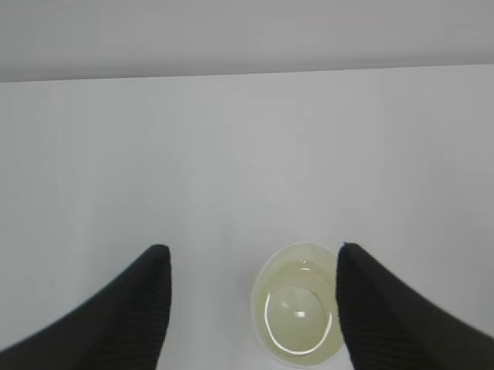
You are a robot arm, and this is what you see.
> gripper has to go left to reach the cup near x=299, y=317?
no
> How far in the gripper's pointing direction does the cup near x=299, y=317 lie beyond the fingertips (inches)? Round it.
6 inches
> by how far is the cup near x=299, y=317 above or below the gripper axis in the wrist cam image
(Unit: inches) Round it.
down: 6 inches
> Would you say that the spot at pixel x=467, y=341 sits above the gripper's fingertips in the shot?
no
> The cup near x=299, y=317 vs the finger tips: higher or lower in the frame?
lower
